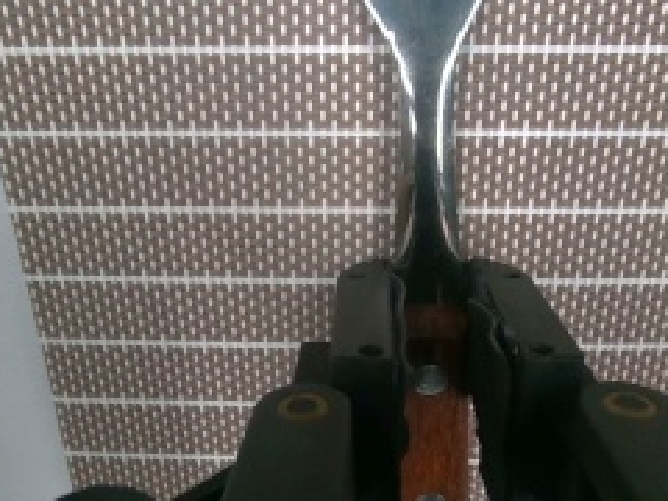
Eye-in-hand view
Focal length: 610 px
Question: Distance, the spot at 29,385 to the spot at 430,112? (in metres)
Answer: 0.095 m

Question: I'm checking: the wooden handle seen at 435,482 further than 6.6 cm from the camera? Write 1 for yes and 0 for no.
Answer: 1

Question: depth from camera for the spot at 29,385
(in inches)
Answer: 4.8 in

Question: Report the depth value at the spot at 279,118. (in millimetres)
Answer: 100 mm

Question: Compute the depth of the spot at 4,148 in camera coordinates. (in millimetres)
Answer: 105 mm

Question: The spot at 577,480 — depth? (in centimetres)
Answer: 6.8 cm

